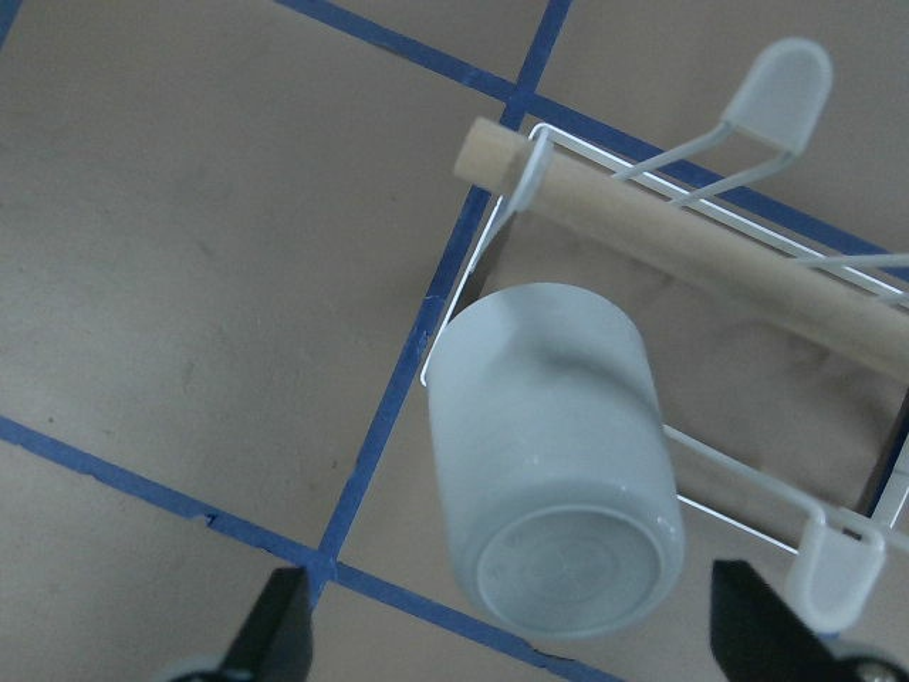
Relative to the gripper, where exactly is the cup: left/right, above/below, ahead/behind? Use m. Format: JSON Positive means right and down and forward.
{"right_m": 0.01, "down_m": -0.03, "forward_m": -0.01}

